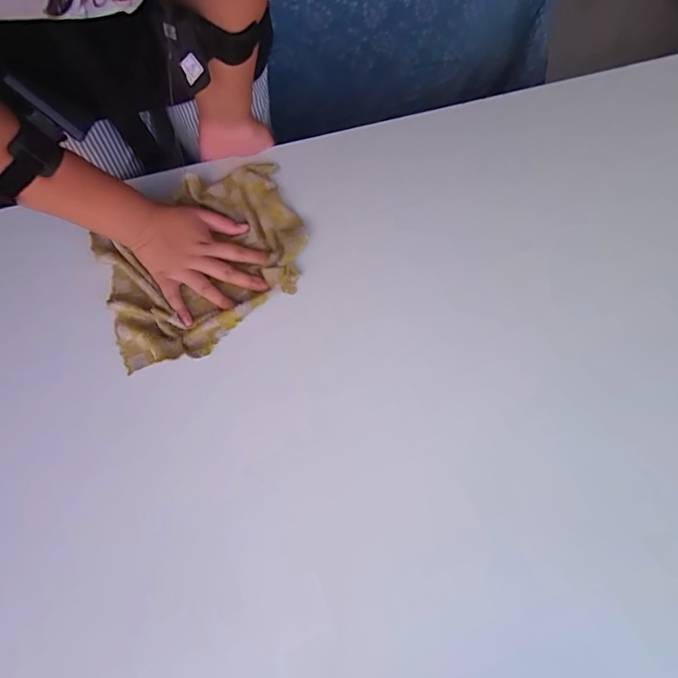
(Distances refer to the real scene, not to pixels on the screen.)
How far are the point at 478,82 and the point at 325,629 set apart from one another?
50.93 inches

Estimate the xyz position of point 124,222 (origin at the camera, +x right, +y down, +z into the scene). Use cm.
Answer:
(-23.2, -12.6, 44.2)

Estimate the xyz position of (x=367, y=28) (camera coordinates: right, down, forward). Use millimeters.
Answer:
(57, -622, 821)

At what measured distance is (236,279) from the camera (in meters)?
0.472

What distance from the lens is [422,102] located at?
1.042 meters

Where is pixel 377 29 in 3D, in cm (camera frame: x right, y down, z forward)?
(7.8, -62.6, 83.0)

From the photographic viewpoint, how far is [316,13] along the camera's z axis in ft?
2.490

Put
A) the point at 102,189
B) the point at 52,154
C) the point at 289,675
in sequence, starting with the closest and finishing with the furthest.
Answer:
the point at 52,154 < the point at 102,189 < the point at 289,675

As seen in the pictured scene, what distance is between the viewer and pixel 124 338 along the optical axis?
453 mm

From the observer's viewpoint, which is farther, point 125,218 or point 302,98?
point 302,98

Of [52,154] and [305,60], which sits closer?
[52,154]

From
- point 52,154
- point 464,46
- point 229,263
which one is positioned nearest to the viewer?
point 52,154

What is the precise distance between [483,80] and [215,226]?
3.011ft

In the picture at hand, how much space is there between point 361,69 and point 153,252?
0.702 m

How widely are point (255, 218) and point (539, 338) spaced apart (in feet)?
3.131

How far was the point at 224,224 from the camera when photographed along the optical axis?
49.3cm

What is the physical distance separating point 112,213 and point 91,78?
137 millimetres

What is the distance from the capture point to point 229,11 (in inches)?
13.45

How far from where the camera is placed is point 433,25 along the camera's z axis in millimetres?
873

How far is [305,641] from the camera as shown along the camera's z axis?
0.766m

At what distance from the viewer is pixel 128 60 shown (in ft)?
1.408

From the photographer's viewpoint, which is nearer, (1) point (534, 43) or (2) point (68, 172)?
(2) point (68, 172)

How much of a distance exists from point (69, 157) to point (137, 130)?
0.124m
